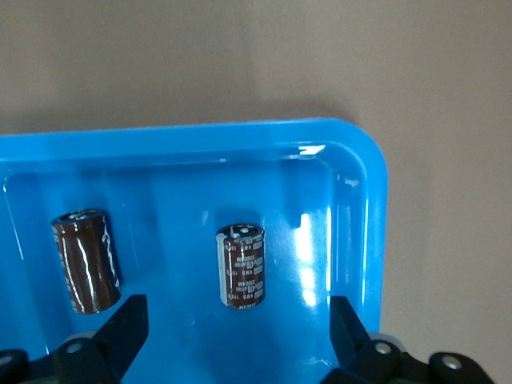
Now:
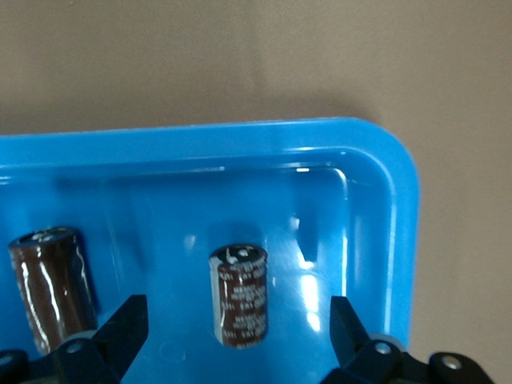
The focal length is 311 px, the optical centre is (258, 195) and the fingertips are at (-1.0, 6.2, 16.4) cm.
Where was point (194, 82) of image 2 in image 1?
[204, 88]
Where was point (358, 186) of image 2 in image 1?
[338, 174]
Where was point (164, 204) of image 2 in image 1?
[177, 189]
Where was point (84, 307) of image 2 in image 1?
[111, 277]
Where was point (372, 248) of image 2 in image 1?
[350, 227]
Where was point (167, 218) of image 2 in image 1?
[180, 201]
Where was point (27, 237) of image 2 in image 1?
[65, 216]
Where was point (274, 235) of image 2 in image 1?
[270, 216]
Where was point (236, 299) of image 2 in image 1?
[238, 267]
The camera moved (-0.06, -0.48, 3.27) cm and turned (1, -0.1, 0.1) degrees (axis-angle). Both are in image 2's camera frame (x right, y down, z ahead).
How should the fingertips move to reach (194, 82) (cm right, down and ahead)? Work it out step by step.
Same point in image 1: (204, 88)
Lens distortion: small
Without the rotation = (204, 88) rotated by (-1, 0.1, -0.1) degrees = (205, 94)
Shift in y = 94 - 82 = 12 px
Pixels from centre = 94 - 195 = -101 px
Depth = (focal length * move down - pixels from centre * move ahead) / shift = (311 * (-0.48) - (-101) * 3.27) / 12 = (-149.28 - (-330.27)) / 12 = 180.99 / 12 = 15.1 cm
Right of the camera = (x - centre x) * depth / focal length = (194 - 258) * 15.1 / 311 = -3.1 cm
Down from the camera = (y - centre y) * depth / focal length = (82 - 195) * 15.1 / 311 = -5.5 cm
From the fingertips = (right, down, depth) - fingertips = (-3.1, -5.5, 15.1) - (-1.0, 6.2, 16.4) = (-2.1, -11.7, -1.3) cm
If I closed now, would that point be between the fingertips? no
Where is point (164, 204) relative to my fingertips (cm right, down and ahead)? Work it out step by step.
Same point in image 1: (177, 189)
Lens distortion: small
Without the rotation = (177, 189) rotated by (-1, 0.1, -0.1) degrees = (178, 195)
Shift in x = 178 - 164 = 14 px
Pixels from centre = 178 - 258 = -80 px
Depth = (focal length * move right - pixels from centre * move ahead) / shift = (311 * (-0.06) - (-80) * 3.27) / 14 = (-18.66 - (-261.6)) / 14 = 242.94 / 14 = 17.4 cm
Right of the camera = (x - centre x) * depth / focal length = (164 - 258) * 17.4 / 311 = -5.3 cm
Down from the camera = (y - centre y) * depth / focal length = (204 - 195) * 17.4 / 311 = 0.5 cm
From the fingertips = (right, down, depth) - fingertips = (-5.3, 0.5, 17.4) - (-1.0, 6.2, 16.4) = (-4.3, -5.7, 1.0) cm
If I closed now, would that point be between the fingertips? no
